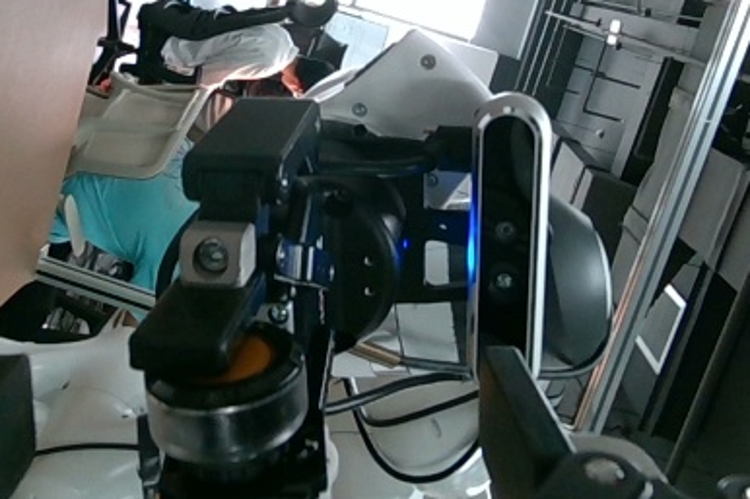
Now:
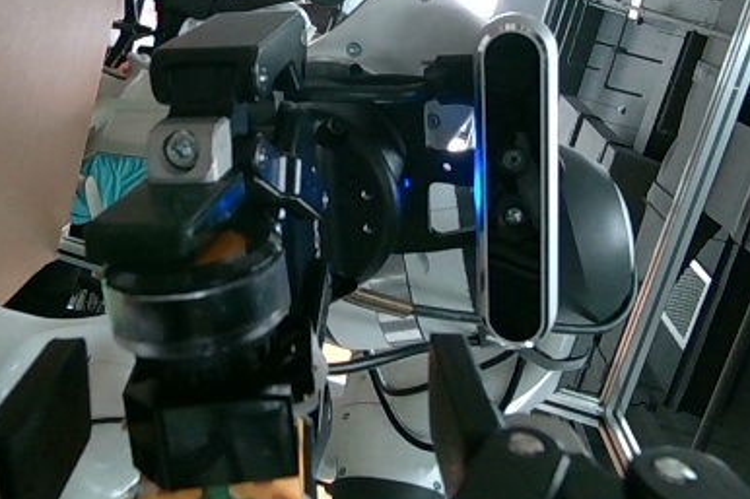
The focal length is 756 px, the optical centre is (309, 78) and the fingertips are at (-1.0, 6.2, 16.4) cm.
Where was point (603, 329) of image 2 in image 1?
[579, 372]
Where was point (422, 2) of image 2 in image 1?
[426, 71]
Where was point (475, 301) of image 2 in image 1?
[462, 352]
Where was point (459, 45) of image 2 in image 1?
[459, 114]
